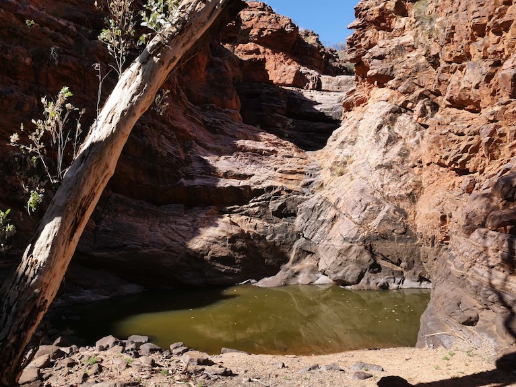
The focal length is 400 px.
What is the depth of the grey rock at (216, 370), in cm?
475.0
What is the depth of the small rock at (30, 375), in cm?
432.4
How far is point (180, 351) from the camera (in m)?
6.328
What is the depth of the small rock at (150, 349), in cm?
627.3
